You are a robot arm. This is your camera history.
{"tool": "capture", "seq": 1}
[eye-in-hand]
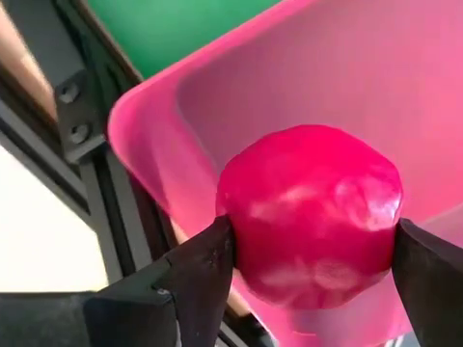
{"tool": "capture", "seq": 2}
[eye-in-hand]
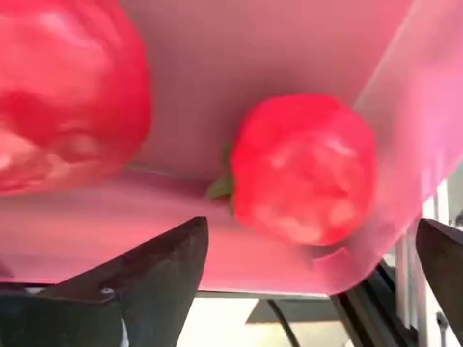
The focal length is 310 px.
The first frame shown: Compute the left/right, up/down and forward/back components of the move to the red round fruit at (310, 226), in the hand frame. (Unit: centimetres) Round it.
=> right by 0 cm, up by 1 cm, back by 2 cm
